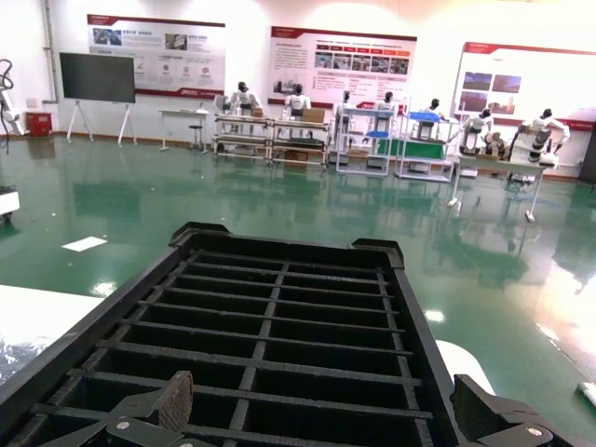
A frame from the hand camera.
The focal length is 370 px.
**Question:** Give me the direct distance from pixel (86, 310) to the black container at (280, 298).
A. 1.03 m
B. 0.73 m
C. 0.51 m
D. 0.36 m
**Answer:** D

**Question:** What's the length of the vector from pixel (567, 244) to pixel (571, 16)?
A. 9.48 m
B. 4.48 m
C. 20.06 m
D. 42.43 m
**Answer:** B

**Question:** Camera distance of the black container at (280, 298)?
A. 1.02 m
B. 0.47 m
**Answer:** B

**Question:** Pixel (387, 20) is how far from pixel (482, 94)?
A. 2.09 m
B. 3.71 m
**Answer:** A

**Question:** What depth would a depth sensor at the camera report for pixel (571, 16)?
A. 5.97 m
B. 11.11 m
C. 3.21 m
**Answer:** A

**Question:** How long would a straight line from pixel (181, 139) to pixel (401, 69) be?
A. 6.70 m
B. 4.43 m
**Answer:** B

**Question:** Pick the farther one: pixel (567, 244) or pixel (482, 94).
A. pixel (482, 94)
B. pixel (567, 244)
**Answer:** A

**Question:** Checking: how far is pixel (181, 139) from my camera right now?
A. 7.36 m
B. 3.46 m
C. 10.72 m
D. 5.05 m
**Answer:** A

